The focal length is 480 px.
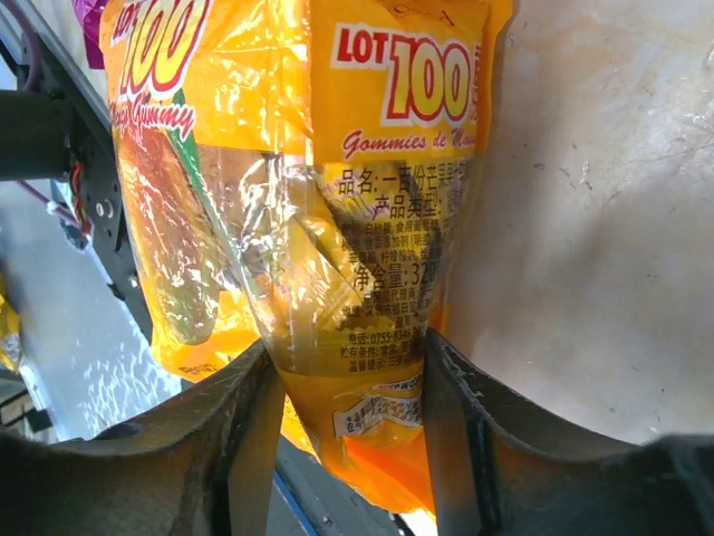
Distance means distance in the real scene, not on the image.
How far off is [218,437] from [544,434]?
50mm

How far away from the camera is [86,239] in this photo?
40.1 cm

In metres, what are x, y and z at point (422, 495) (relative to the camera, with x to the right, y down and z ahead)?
(0.018, 0.064, 0.134)

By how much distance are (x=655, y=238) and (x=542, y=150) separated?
0.037 meters

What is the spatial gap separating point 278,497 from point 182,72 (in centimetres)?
23.5

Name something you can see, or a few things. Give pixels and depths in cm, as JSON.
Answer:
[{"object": "bag", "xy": [317, 168], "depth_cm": 9.7}]

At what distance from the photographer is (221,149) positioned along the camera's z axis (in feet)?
0.349

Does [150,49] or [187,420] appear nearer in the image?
[187,420]

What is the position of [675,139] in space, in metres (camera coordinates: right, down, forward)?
(0.074, -0.030, 0.110)

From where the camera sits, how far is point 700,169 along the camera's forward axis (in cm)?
10.8

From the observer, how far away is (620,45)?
0.375ft

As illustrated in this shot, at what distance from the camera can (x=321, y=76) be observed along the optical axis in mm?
92

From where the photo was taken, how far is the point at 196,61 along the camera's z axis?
10.6cm

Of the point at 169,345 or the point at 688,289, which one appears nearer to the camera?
the point at 688,289

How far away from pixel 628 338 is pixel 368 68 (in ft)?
0.316

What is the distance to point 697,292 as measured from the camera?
113 millimetres

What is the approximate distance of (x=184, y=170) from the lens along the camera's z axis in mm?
121
